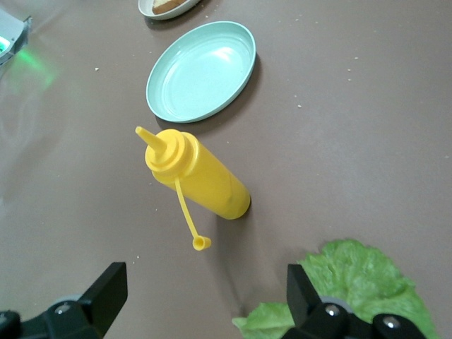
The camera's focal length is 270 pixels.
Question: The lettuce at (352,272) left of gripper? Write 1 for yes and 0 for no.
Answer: 0

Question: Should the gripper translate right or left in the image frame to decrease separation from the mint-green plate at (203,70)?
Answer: left

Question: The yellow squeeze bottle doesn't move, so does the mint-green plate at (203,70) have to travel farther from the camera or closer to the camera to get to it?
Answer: closer

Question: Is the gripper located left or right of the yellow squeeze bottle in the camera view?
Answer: right

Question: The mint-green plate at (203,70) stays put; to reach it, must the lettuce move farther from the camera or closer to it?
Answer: farther

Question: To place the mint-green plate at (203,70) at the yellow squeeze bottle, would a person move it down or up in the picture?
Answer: down

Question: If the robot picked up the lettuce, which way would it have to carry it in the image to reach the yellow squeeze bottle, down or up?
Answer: up

